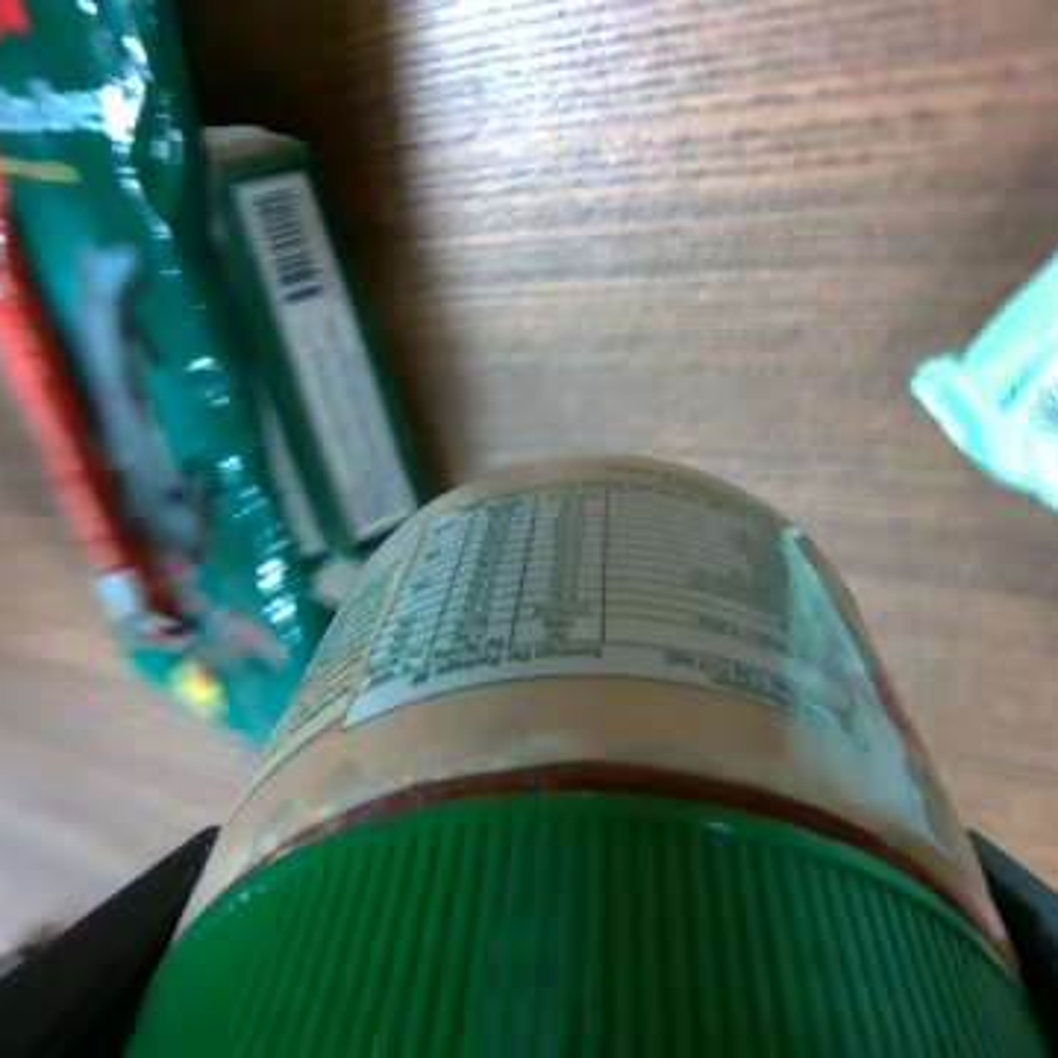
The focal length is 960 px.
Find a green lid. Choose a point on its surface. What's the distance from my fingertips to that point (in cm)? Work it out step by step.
Where the fingertips would meet: pixel (594, 876), depth: about 9.5 cm
Green lid: pixel (524, 924), depth: about 5.3 cm
Forward = object depth - fingertip depth = 5.3 - 9.5 = -4.2 cm
Right of the fingertips: about -0.4 cm
Down from the fingertips: about -1.3 cm
Straight-line distance = sqrt(forward^2 + right^2 + down^2) = sqrt((-4.2)^2 + (-0.4)^2 + (-1.3)^2) = 4.4 cm
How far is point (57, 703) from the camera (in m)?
0.397
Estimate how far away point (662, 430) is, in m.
0.205
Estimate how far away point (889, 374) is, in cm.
17.8
